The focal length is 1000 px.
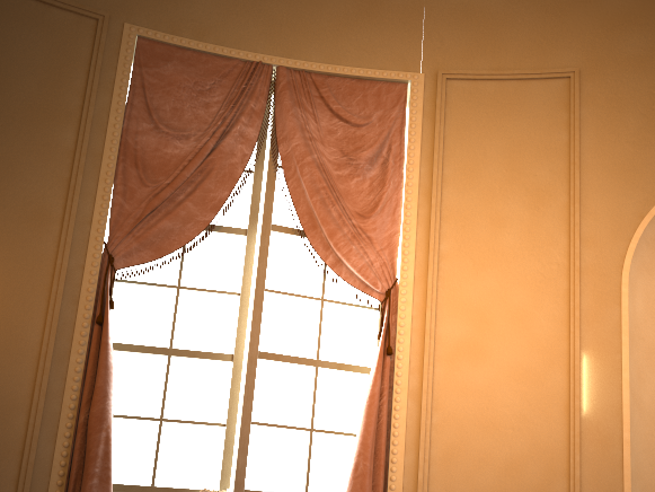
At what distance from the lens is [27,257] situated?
14.3ft

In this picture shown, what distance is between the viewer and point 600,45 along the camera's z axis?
15.9 feet

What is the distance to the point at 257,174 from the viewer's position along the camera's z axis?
4977 mm

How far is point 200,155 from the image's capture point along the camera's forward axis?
4675 millimetres

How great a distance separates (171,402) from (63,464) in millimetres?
582

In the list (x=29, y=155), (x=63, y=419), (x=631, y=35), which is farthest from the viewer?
(x=631, y=35)

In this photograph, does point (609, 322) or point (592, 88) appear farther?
point (592, 88)

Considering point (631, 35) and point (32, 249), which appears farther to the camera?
point (631, 35)

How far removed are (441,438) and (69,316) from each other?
1.65 meters

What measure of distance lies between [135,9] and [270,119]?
789 millimetres

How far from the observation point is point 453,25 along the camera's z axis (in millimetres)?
5091

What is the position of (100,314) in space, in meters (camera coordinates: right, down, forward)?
(-0.94, 0.29, 4.35)

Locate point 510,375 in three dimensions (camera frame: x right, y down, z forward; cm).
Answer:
(81, 57, 437)

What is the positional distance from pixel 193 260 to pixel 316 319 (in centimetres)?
64

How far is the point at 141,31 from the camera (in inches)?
192

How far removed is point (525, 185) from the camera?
15.4 feet

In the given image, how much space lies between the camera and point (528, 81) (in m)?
4.90

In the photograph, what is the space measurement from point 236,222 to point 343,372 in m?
0.89

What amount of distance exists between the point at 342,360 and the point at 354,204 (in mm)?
737

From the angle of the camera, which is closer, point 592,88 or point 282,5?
point 592,88

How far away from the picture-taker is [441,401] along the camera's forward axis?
4.38 metres

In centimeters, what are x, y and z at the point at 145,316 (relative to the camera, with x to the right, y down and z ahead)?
(-82, 32, 468)

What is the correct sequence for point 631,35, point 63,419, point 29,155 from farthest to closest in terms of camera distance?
1. point 631,35
2. point 29,155
3. point 63,419
